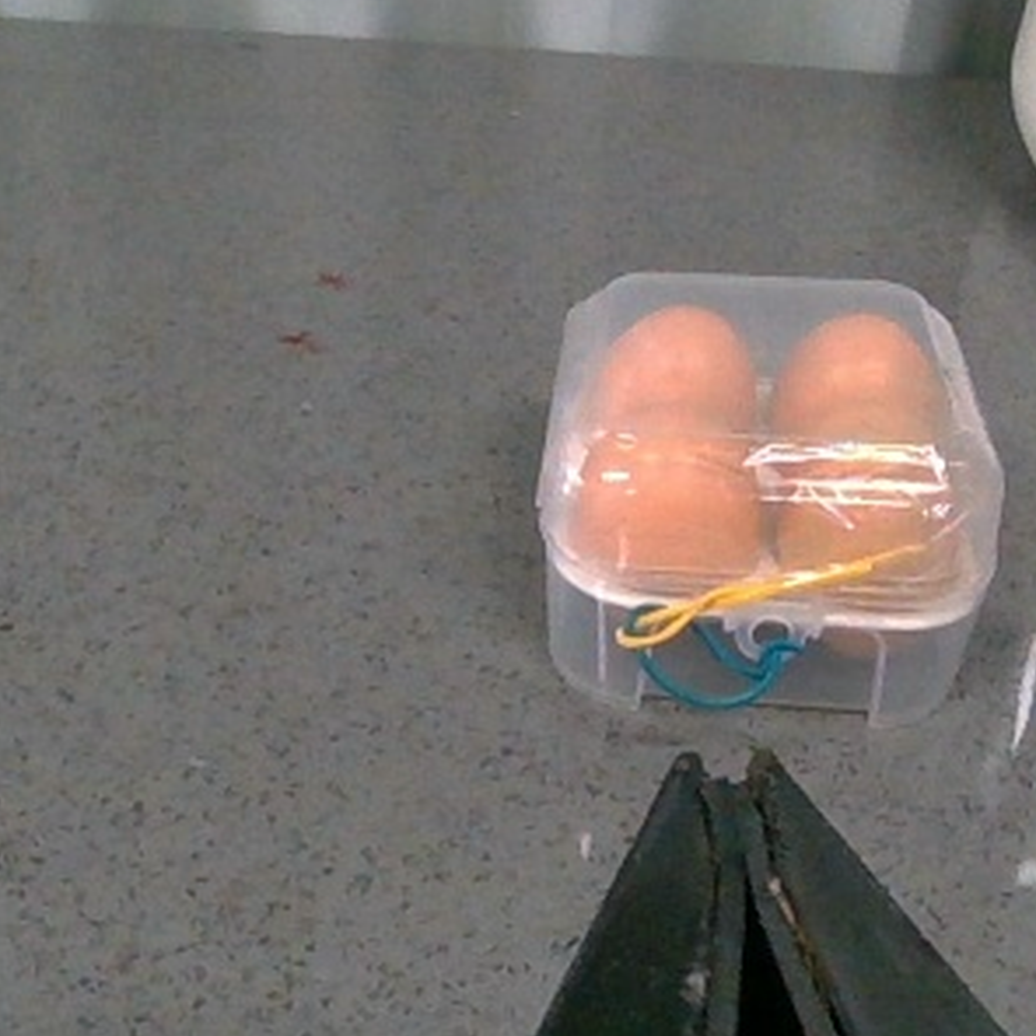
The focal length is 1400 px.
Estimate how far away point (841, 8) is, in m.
0.713
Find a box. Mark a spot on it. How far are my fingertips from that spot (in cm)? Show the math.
Where the fingertips would meet: at (701, 806), depth ≈ 10.2 cm
Box: at (771, 470), depth ≈ 30.1 cm
Ahead = object depth - fingertip depth = 30.1 - 10.2 = 19.9 cm
Right of the fingertips ≈ 3.3 cm
Down from the fingertips ≈ -3.0 cm
Total distance = √(ahead² + right² + down²) = √(19.9² + 3.3² + (-3.0)²) = 20.4 cm
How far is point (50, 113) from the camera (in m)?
0.616
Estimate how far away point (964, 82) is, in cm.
72.0
